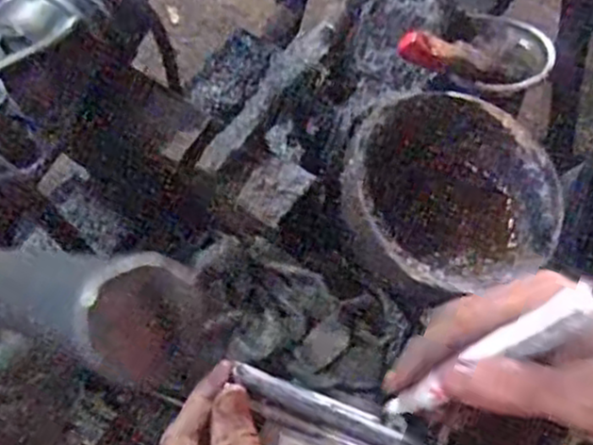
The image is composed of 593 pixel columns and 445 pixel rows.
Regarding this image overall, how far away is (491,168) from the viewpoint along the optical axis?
18.02 inches

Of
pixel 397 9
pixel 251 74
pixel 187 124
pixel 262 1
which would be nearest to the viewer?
pixel 187 124

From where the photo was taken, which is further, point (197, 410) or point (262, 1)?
point (262, 1)

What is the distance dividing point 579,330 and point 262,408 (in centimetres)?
16.4

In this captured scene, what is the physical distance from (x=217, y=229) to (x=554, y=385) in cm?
19.6

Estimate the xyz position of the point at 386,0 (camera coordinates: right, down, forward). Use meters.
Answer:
(0.055, -0.137, 0.452)

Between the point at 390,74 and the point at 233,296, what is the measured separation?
16.5 cm

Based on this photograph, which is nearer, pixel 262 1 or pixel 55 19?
pixel 55 19

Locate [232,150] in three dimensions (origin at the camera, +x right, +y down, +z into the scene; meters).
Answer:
(-0.036, -0.040, 0.410)

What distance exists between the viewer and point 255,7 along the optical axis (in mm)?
1367

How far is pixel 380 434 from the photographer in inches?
14.74

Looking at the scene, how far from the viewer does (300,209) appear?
1.373 feet

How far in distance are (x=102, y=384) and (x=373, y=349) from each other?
0.161 metres

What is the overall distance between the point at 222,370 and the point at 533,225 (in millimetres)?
203

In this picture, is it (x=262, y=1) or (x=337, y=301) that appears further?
(x=262, y=1)

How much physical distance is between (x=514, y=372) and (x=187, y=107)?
0.735ft

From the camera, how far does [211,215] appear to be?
0.411 metres

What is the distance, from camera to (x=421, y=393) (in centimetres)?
34.1

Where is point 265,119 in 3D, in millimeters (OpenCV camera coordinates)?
(-18, -58, 416)

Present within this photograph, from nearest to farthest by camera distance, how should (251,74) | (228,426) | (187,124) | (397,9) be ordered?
(228,426) → (187,124) → (397,9) → (251,74)

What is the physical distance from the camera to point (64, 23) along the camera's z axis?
0.373m

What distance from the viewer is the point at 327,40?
1.437 ft

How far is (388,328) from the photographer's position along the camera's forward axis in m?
0.418
